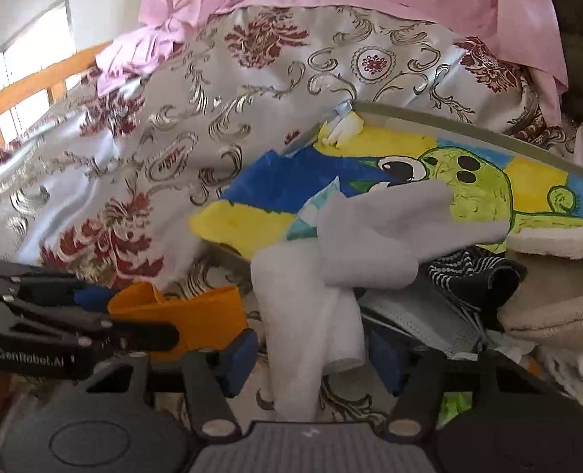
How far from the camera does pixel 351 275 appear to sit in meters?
0.169

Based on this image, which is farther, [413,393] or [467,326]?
[467,326]

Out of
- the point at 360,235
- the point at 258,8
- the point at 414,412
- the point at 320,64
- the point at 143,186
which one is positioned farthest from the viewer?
the point at 258,8

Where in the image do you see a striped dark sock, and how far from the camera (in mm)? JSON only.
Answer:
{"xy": [475, 278], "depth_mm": 126}

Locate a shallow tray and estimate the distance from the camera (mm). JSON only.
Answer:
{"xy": [502, 142], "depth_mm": 278}

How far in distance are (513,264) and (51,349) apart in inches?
8.18

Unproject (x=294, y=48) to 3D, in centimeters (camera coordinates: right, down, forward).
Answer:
(0.0, -29.6, 43.5)

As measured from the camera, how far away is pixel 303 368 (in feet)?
0.489

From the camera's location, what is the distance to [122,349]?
0.476 ft

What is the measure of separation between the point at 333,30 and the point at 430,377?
1.753 feet

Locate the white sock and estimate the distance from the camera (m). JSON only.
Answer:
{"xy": [308, 330], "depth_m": 0.160}

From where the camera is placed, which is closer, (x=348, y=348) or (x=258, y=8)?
(x=348, y=348)

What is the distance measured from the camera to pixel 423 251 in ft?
0.539

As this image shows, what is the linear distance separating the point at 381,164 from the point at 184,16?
0.735 m

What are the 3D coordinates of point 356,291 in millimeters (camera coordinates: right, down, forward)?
(36, 30, 172)

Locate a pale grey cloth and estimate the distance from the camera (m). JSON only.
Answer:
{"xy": [385, 227], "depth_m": 0.184}

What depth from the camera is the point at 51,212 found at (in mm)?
286

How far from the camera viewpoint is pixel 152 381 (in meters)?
0.075

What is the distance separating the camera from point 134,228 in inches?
11.21

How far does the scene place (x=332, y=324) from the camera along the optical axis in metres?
0.156

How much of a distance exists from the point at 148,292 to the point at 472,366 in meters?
0.195
